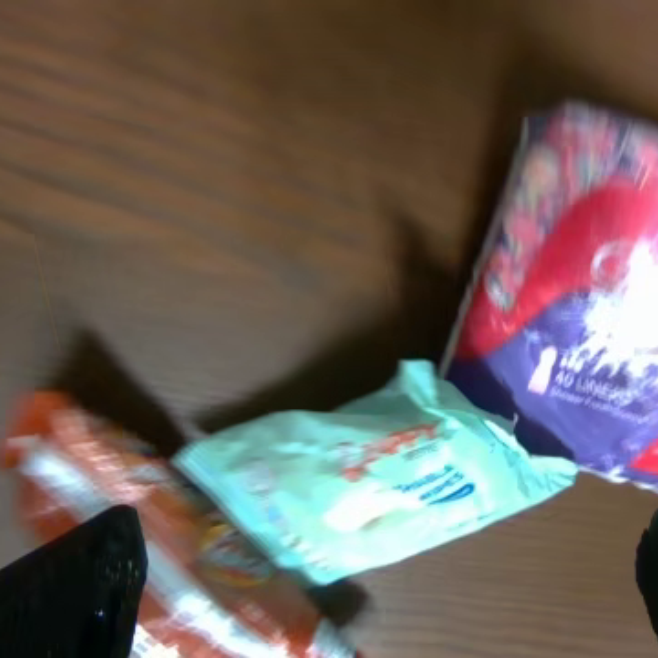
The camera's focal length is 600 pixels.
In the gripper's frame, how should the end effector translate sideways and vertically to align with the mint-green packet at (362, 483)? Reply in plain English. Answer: Move the gripper 0.9 cm to the left and 6.6 cm down.
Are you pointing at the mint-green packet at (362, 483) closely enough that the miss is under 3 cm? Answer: no
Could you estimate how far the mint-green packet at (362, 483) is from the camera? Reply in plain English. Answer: It's about 20.6 cm away.
